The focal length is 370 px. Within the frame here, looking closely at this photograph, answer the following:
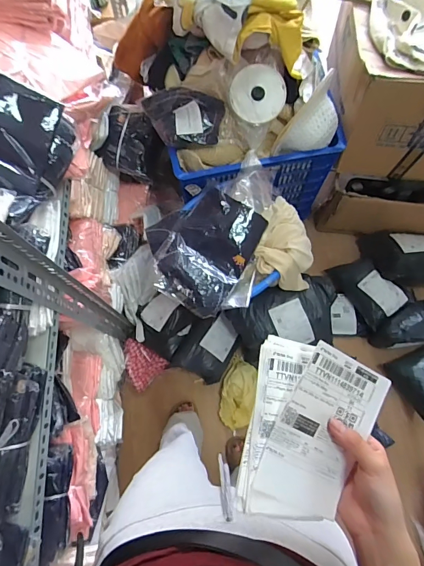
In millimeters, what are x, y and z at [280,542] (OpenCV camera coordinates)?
(71, 268, 380)

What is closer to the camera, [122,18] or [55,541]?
[55,541]

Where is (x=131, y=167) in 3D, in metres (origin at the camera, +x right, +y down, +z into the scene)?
(-0.281, -0.402, 1.287)

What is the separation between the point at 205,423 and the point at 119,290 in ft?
1.752

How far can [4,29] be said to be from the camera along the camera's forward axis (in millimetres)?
645

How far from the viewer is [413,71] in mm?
878

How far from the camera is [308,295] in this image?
1124 millimetres

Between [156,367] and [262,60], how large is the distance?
0.986 meters

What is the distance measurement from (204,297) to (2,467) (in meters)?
0.556

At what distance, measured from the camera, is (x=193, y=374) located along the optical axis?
126.7 centimetres

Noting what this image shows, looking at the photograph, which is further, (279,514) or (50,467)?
(50,467)

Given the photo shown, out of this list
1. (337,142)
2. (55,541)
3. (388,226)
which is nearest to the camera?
(55,541)

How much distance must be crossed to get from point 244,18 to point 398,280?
0.925m

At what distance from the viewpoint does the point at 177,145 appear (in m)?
1.039

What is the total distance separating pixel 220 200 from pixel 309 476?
30.35 inches

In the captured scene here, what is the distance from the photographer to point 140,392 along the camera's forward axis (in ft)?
4.071

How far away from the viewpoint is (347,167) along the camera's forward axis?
113.3 centimetres

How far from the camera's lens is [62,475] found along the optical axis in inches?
32.00

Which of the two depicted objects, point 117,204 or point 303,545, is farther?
point 117,204

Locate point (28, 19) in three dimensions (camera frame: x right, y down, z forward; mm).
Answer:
(-325, -466, 652)

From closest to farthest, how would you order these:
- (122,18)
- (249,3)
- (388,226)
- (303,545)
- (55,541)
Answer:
(303,545) < (55,541) < (249,3) < (388,226) < (122,18)

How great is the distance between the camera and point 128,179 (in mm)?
1407

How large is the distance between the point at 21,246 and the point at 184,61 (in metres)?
0.853
